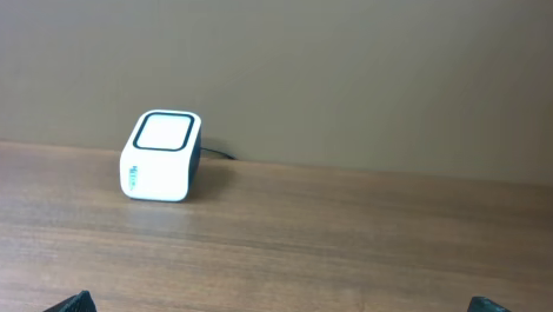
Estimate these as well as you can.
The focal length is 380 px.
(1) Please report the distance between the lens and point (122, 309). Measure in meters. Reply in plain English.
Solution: In this image, the depth of point (122, 309) is roughly 0.329 meters.
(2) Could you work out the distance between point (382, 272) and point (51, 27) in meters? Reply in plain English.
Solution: A straight line from point (382, 272) to point (51, 27) would be 0.583 meters long.
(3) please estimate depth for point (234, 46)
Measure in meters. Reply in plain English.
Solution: Point (234, 46) has a depth from the camera of 0.577 meters.
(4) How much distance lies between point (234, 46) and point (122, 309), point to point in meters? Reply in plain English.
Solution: The actual distance between point (234, 46) and point (122, 309) is close to 0.394 meters.
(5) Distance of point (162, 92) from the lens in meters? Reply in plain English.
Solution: Point (162, 92) has a depth from the camera of 0.613 meters.
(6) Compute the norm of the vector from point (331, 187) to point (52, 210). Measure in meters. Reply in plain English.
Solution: Point (331, 187) and point (52, 210) sit about 0.375 meters from each other.
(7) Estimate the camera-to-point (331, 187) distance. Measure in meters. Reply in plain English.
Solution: The z-distance from the camera to point (331, 187) is 0.573 meters.
